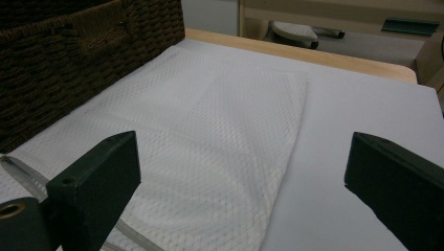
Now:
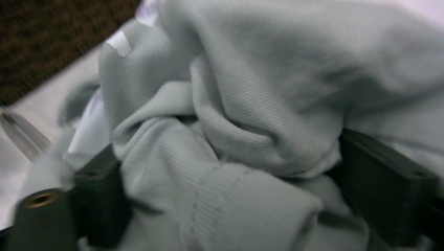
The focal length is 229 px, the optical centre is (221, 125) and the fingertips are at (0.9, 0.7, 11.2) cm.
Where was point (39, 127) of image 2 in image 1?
[31, 165]
